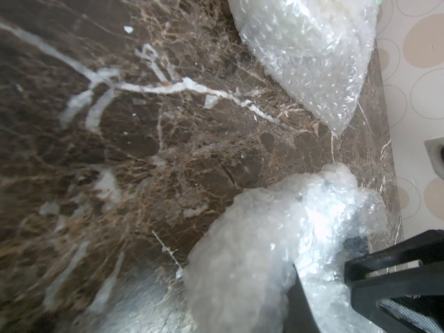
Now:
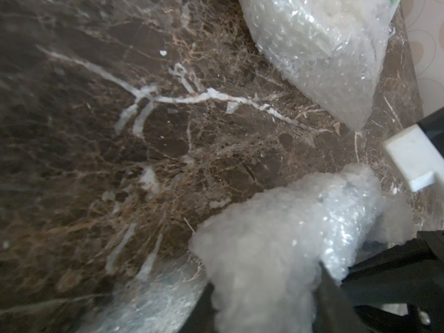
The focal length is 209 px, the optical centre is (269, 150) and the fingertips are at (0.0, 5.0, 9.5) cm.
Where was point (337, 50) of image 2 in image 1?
[327, 48]
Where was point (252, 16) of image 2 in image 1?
out of view
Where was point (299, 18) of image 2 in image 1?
[294, 9]
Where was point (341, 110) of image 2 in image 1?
[325, 111]
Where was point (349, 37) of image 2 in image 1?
[340, 37]
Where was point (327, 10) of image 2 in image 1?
[321, 4]
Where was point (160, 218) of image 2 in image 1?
[121, 233]
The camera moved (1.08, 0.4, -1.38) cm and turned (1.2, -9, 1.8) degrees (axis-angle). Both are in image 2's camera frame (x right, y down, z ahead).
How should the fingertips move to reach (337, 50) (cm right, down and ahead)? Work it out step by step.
Same point in image 1: (327, 48)
Lens distortion: small
Without the rotation = (327, 48) rotated by (-1.2, 9, -1.8) degrees = (360, 45)
Shift in x = 360 - 337 = 23 px
Pixels from centre = 360 - 269 = 91 px
Depth = (focal length * move right - pixels from centre * move ahead) / shift = (209 * 1.08 - 91 * (-1.38)) / 23 = (225.72 - (-125.58)) / 23 = 351.3 / 23 = 15.3 cm
Right of the camera: about 5.0 cm
Down from the camera: about -6.9 cm
Offset = (right, down, depth) - fingertips = (5.0, -6.9, 15.3) - (0.0, 5.0, 9.5) = (5.0, -11.9, 5.8) cm
Between the fingers? no
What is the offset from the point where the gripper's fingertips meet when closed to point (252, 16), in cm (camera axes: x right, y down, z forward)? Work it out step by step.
Same point in image 1: out of view, so can't triangulate
Depth by eye: about 13.7 cm
Right of the camera: about -1.1 cm
Down from the camera: about -8.3 cm
Offset = (right, down, depth) - fingertips = (-1.1, -8.3, 13.7) - (0.0, 5.0, 9.5) = (-1.1, -13.3, 4.2) cm
Between the fingers? no
